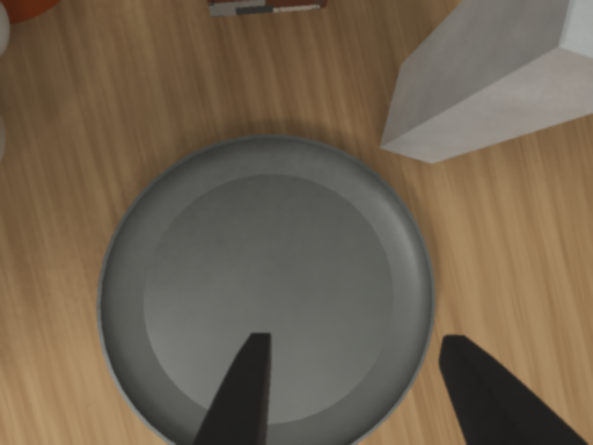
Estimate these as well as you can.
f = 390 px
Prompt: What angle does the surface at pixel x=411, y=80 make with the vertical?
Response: about 0°

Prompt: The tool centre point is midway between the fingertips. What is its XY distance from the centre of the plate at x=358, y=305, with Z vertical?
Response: about 0.021 meters

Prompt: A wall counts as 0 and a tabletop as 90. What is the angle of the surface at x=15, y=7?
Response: about 0°

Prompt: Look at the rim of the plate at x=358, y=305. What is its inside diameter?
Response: about 0.183 meters

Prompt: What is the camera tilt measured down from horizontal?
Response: about 84°

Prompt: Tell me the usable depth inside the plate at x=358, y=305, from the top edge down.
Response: about 0.013 meters

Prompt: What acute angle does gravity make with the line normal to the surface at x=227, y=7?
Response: about 90°

